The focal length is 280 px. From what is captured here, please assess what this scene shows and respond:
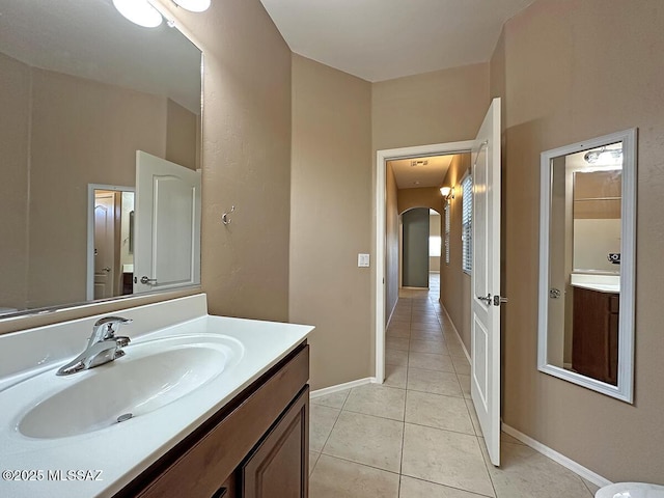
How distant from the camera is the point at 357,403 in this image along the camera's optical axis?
2.14 meters

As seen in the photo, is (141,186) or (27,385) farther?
(141,186)

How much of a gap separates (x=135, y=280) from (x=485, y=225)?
6.19 feet

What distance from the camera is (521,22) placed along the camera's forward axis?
1744 millimetres

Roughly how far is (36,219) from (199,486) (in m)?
0.79

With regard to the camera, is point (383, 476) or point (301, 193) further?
point (301, 193)

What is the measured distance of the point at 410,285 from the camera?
850 centimetres

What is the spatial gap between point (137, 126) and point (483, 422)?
2348mm

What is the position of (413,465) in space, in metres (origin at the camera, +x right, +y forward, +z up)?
(0.45, 1.54, -1.20)

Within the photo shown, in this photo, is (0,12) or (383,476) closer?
(0,12)

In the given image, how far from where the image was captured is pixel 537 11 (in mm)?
1646

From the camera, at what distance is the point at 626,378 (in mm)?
1263

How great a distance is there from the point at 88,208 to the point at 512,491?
2.18 m

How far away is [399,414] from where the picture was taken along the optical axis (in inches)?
79.0

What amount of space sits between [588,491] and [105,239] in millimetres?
2395

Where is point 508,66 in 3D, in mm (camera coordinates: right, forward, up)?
(1168, 1828, 1202)

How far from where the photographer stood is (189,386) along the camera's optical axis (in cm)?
84

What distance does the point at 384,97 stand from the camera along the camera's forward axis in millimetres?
2447

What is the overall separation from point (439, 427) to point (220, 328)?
64.3 inches

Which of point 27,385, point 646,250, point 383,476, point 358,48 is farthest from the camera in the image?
point 358,48

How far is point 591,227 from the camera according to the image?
1.50m

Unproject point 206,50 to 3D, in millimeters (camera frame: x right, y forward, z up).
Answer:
(-589, 1305, 936)

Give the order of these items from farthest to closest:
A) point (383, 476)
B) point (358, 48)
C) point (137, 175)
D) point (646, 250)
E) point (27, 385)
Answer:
point (358, 48), point (383, 476), point (646, 250), point (137, 175), point (27, 385)
